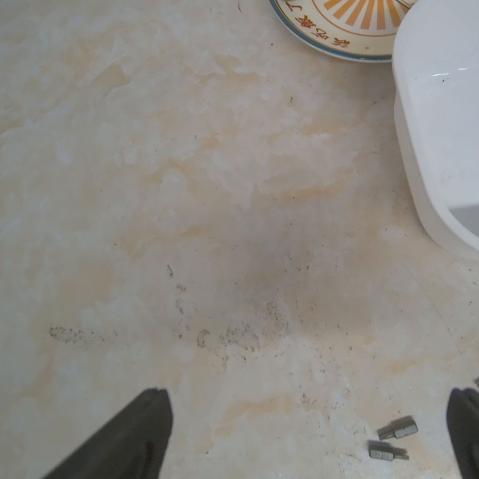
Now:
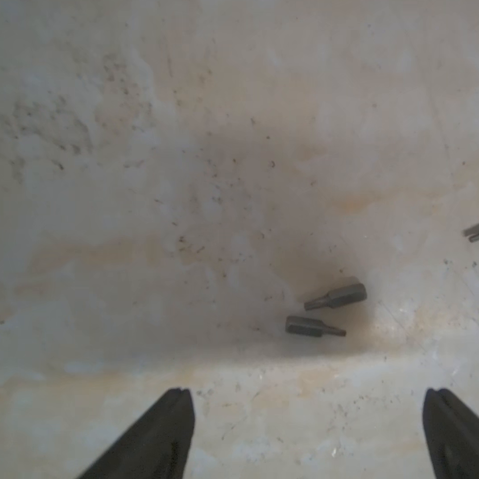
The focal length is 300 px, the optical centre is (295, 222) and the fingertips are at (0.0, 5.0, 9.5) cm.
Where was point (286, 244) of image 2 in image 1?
[363, 395]
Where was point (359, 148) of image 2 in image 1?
[397, 335]
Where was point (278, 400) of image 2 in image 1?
out of view
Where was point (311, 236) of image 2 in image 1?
[377, 389]
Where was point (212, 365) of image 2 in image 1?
out of view
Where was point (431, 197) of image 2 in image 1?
[446, 360]
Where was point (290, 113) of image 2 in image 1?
[357, 320]
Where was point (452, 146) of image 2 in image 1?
[451, 328]
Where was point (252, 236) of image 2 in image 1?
[342, 391]
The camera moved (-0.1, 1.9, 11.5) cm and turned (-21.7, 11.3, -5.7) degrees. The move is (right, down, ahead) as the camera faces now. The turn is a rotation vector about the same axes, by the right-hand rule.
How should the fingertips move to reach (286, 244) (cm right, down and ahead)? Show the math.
Same point in image 1: (363, 395)
Lens distortion: small, but non-square pixels can throw off triangulation
Depth ≈ 11.7 cm
Right of the camera = (x - centre x) * depth / focal length = (286 - 295) * 11.7 / 300 = -0.4 cm
Down from the camera = (y - centre y) * depth / focal length = (244 - 222) * 11.7 / 300 = 0.9 cm
From the fingertips = (right, down, depth) - fingertips = (-0.4, 0.9, 11.7) - (0.0, 5.0, 9.5) = (-0.4, -4.1, 2.2) cm
Would the fingertips close on that exact spot? no
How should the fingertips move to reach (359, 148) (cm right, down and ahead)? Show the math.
Same point in image 1: (397, 335)
Lens distortion: small, but non-square pixels can throw off triangulation
Depth ≈ 11.3 cm
Right of the camera ≈ 2.4 cm
Down from the camera ≈ -2.6 cm
From the fingertips = (right, down, depth) - fingertips = (2.4, -2.6, 11.3) - (0.0, 5.0, 9.5) = (2.4, -7.6, 1.8) cm
Would the fingertips close on that exact spot? no
